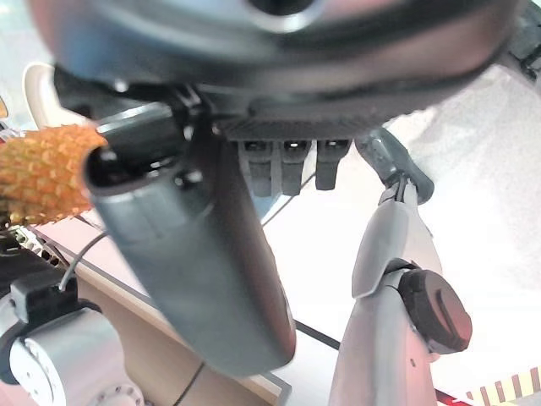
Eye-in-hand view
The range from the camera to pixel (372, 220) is 372 mm.
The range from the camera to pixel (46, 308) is 195 mm.
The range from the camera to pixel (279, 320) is 70 mm.
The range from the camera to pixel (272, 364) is 74 mm.
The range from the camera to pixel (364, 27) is 38 mm.
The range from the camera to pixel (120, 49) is 40 mm.
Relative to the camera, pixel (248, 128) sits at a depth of 63 mm.
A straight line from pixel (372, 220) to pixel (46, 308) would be 372 mm long.
